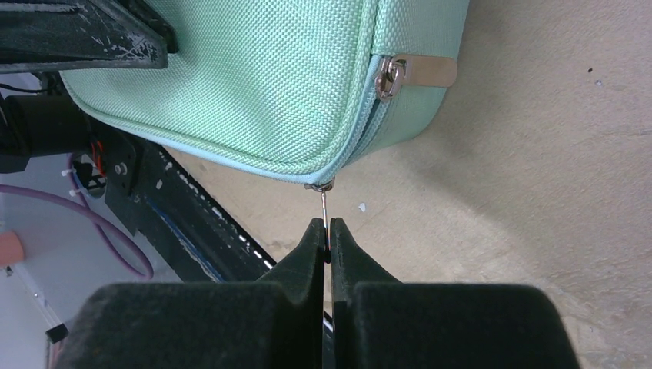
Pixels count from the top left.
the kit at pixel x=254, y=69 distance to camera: 13.4 cm
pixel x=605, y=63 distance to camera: 14.3 cm
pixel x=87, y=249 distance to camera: 47.5 cm
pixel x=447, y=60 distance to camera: 13.9 cm
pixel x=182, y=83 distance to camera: 16.0 cm
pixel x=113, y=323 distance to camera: 3.2 cm
